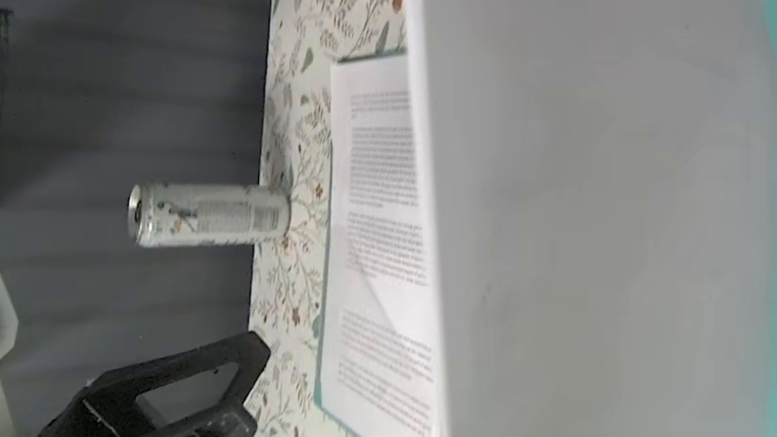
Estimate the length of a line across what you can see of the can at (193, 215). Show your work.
True size: about 14.8 cm
Edges: (129, 215), (288, 215)
Size in pixels = 288 - 129 = 159 px
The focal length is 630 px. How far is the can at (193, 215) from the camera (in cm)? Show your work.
Depth = focal length * true size / size in pixels = 630 * 14.8 / 159 = 58.6 cm
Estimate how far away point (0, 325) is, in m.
0.249
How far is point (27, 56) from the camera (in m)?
0.647
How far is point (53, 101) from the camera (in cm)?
66.2
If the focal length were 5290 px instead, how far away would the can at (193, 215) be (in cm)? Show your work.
Depth = focal length * true size / size in pixels = 5290 * 14.8 / 159 = 492.4 cm
